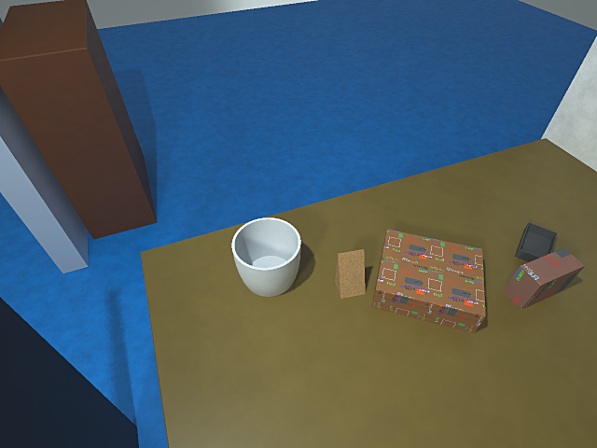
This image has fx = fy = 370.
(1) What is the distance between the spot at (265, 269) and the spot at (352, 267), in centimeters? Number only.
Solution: 16.4
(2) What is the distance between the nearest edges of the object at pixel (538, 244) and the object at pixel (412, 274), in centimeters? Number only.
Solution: 9.9
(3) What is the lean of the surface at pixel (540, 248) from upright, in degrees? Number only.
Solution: 90
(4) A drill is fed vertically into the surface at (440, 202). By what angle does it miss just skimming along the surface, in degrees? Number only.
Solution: 90
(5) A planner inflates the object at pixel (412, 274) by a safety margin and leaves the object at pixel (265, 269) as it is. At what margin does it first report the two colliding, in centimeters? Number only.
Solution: 14.4
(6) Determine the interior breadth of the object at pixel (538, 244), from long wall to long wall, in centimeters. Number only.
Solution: 5.3
